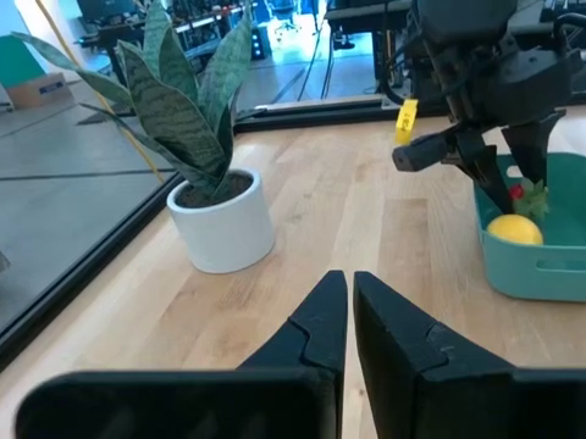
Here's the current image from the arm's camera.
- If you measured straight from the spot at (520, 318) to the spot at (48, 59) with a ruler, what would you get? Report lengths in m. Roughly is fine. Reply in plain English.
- Measured in 3D, the distance from the spot at (520, 318) to the spot at (48, 59) is 0.40 meters.
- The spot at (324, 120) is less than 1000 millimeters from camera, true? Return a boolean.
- True
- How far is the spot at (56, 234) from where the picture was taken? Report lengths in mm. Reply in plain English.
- Relative to the camera, the spot at (56, 234) sits at a depth of 2401 millimeters.
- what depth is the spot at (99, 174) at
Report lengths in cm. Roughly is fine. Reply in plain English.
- The depth of the spot at (99, 174) is 317 centimeters.
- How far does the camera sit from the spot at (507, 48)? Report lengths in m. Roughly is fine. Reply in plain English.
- From the lens, the spot at (507, 48) is about 0.30 meters away.
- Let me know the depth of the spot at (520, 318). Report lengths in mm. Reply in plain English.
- Along the camera's viewing axis, the spot at (520, 318) is 278 millimeters out.
